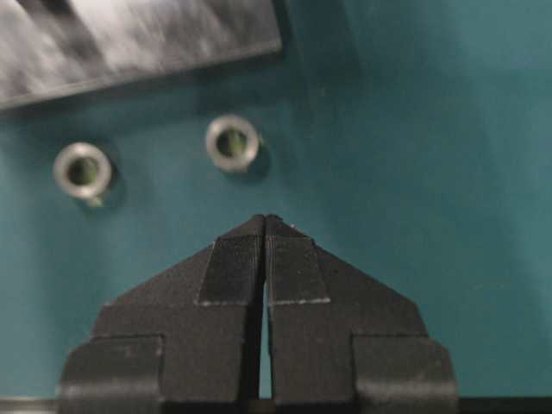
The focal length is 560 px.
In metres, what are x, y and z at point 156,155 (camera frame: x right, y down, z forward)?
(-0.056, -0.029, 0.270)

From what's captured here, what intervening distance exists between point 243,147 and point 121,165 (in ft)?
0.196

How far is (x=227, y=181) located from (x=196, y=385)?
0.640 ft

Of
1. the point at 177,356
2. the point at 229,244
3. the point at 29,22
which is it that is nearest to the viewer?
the point at 177,356

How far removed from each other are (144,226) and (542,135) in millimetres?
196

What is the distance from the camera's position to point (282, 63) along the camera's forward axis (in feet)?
0.907

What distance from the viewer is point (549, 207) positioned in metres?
0.266

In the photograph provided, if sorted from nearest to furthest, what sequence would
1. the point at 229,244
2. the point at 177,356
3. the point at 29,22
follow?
the point at 177,356
the point at 229,244
the point at 29,22

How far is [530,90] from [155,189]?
0.189 m

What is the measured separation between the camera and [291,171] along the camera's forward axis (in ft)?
0.882

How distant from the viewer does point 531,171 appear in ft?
0.880

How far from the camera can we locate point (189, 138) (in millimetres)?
272

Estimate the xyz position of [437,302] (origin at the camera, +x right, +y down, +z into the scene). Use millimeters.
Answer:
(77, 41, 262)

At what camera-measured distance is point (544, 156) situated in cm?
26.9

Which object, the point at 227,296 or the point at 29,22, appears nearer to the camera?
the point at 227,296

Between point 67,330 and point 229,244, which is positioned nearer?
point 229,244

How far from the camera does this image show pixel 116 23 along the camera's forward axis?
256 mm

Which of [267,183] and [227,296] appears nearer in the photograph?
[227,296]

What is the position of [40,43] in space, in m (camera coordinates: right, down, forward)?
(-0.105, -0.078, 0.255)

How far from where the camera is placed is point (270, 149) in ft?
0.887

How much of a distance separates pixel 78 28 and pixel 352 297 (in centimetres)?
21.6

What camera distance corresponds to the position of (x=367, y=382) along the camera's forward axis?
0.254ft

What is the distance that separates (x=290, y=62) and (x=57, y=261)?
14.7 centimetres
